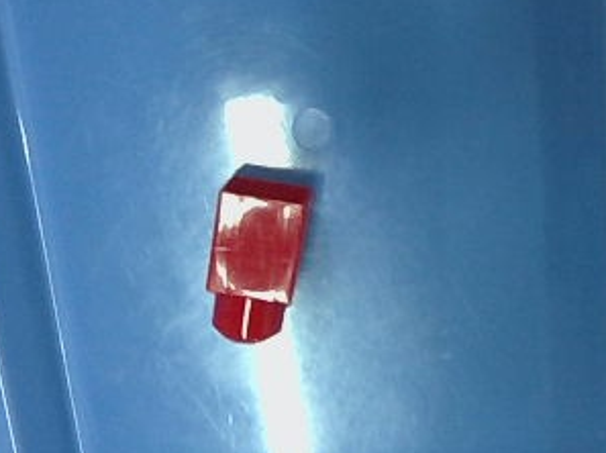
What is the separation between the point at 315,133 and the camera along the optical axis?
0.348m

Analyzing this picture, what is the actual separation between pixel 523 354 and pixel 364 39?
5.30 inches

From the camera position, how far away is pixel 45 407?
0.370 m

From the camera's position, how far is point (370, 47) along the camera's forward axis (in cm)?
33.9

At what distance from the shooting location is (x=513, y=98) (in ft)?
1.113

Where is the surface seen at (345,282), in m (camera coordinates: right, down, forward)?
(0.016, 0.021, 0.361)

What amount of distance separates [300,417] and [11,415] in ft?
0.353

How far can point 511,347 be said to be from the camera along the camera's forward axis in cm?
36.2

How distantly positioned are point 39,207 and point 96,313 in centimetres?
4.6

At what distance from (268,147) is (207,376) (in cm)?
9.4

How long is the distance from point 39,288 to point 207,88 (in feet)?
0.326

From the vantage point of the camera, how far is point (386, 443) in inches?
14.78

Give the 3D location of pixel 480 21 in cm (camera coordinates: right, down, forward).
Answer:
(6.3, -7.3, 33.4)

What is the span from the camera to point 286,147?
35.0 centimetres

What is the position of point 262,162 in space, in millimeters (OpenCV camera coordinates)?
(-15, -24, 352)

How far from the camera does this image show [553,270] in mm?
353

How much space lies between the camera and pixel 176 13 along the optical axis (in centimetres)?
34.1

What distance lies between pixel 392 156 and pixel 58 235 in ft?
0.425
